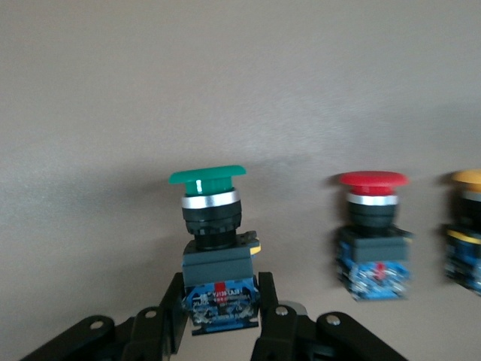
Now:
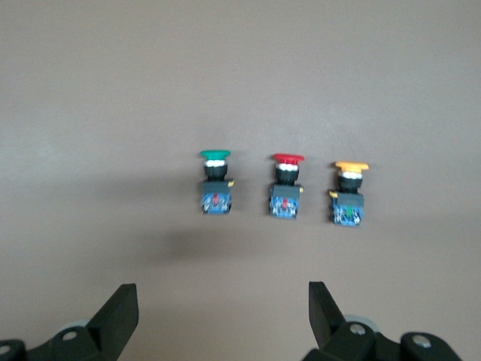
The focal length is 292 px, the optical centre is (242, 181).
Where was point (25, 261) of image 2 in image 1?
out of view
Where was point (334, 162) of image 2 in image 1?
[448, 175]
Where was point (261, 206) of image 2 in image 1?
[325, 272]
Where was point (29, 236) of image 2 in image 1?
out of view
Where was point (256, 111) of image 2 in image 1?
[293, 98]
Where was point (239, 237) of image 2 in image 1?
hidden
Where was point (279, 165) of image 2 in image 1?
[358, 199]
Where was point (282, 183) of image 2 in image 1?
[367, 233]
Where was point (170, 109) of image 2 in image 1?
[126, 115]
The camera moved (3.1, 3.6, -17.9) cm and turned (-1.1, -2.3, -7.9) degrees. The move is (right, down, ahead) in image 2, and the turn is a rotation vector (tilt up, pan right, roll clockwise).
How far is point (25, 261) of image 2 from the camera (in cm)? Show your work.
Match in image 1: out of view, so can't triangulate
Estimated depth ~ 39.2 cm
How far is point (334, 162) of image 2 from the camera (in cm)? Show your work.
Match in image 1: (448, 175)
Lens distortion: small
Corrected for the turn = (448, 175) rotated by (1.1, 2.3, 7.9) degrees = (465, 199)
Parallax in x = 465 - 334 = 131 px
Pixels from centre = 465 - 242 = 223 px
Depth = (focal length * move right - pixels from centre * move ahead) / parallax = (292 * 3.1 - 223 * (-17.9)) / 131 = (905.2 - (-3991.7)) / 131 = 4896.9 / 131 = 37.4 cm
